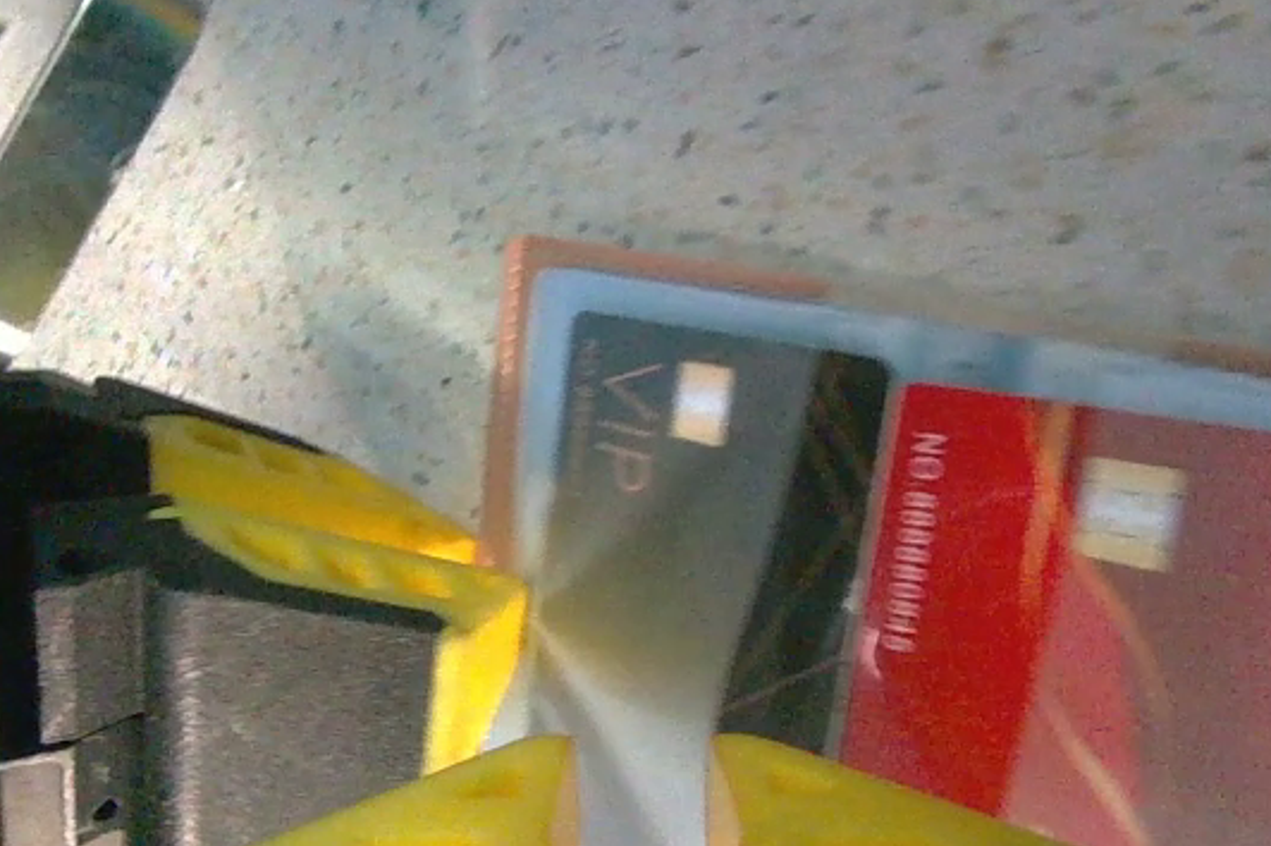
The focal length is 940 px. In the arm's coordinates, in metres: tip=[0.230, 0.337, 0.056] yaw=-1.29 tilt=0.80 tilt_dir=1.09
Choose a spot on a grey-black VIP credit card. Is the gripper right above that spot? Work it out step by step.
Grey-black VIP credit card: pixel (715, 455)
Going straight down, the gripper lands at: (805, 710)
Offset right in the image ≈ -0.013 m
Offset up in the image ≈ 0.034 m
Image right, in the arm's axes = (cos(yaw), sin(yaw)) = (cos(-1.29), sin(-1.29)) = (0.277, -0.961)
Image up, in the arm's axes = (-sin(yaw), cos(yaw)) = (0.961, 0.277)
Move = offset right × image right + offset up × image up = -0.013 × (0.277, -0.961) + 0.034 × (0.961, 0.277) = (0.029, 0.022) m
Target = tip + move = (0.230, 0.337) + (0.029, 0.022) = (0.259, 0.359) m
Length of the move = √(0.029² + 0.022²) = 0.036 m
Lined up (within 0.02 m)? 0.036 ≥ 0.02, so no
